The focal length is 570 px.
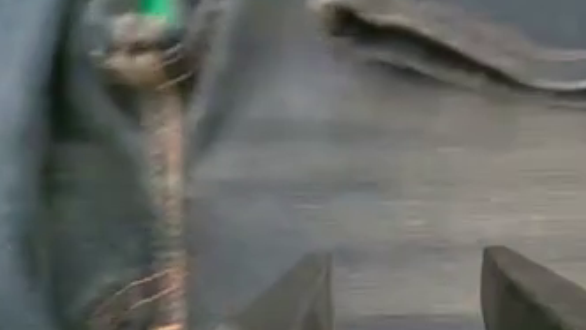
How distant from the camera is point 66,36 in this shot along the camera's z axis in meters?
0.205

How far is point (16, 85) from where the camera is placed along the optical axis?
0.199 m

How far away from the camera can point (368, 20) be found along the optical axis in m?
0.203

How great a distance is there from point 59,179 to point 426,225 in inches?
4.72

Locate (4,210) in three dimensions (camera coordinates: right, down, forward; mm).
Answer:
(-89, 14, 185)

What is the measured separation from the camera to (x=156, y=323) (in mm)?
174

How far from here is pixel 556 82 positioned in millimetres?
203

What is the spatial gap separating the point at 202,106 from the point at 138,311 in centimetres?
6.9

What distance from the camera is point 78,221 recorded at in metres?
0.184

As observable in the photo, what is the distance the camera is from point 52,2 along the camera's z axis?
207mm

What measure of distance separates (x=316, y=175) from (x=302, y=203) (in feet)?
0.037

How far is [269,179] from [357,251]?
0.038 m

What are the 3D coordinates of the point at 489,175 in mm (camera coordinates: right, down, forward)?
(69, 4, 195)

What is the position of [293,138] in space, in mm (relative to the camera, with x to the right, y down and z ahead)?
(1, -9, 197)

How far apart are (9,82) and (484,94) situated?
0.540 ft

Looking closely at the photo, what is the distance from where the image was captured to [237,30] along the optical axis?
0.204 m

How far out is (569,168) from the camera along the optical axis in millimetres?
195

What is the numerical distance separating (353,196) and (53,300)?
0.098 metres
